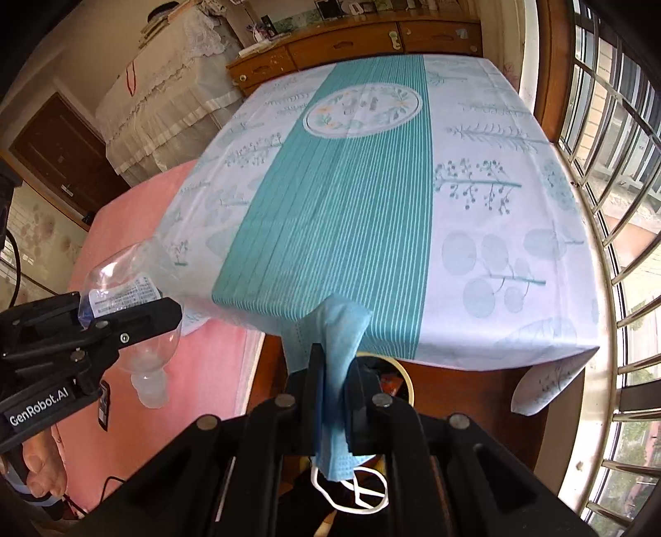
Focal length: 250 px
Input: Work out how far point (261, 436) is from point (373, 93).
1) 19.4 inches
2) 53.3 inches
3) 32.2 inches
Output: 1
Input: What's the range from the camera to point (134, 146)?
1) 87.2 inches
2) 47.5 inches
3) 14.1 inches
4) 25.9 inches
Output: 2
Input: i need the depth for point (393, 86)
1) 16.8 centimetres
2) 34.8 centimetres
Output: 2
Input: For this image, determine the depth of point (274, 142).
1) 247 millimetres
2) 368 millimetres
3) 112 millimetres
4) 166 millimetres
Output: 2
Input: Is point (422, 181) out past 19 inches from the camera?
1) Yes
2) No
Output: 2
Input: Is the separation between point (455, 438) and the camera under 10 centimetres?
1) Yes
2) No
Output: 1
